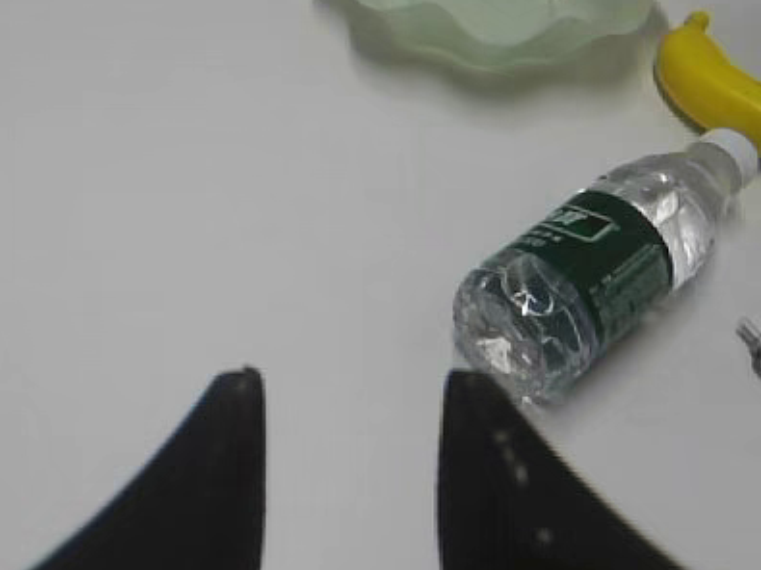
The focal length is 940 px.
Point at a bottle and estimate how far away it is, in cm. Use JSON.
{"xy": [598, 264], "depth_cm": 37.8}
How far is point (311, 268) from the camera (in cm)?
44.3
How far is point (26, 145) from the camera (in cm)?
49.0
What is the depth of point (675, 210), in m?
0.410
